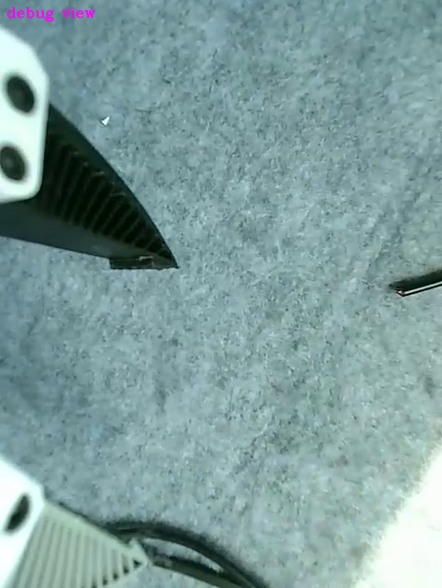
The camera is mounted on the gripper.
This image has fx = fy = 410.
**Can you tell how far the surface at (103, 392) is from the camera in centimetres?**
Approx. 14.9 centimetres.

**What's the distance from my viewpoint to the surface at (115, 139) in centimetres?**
Approx. 14.4 centimetres.

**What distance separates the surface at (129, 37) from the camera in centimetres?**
Approx. 14.3 centimetres.

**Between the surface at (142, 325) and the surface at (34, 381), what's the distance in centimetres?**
Approx. 4.5 centimetres.

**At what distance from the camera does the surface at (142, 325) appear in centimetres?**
Approx. 14.6 centimetres.

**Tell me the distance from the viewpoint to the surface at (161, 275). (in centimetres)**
Approx. 14.5 centimetres.

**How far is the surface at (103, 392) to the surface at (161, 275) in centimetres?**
Approx. 4.7 centimetres.

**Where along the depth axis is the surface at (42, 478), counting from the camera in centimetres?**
Approx. 15.2 centimetres.

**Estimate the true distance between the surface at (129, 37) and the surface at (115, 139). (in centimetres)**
Approx. 3.5 centimetres.

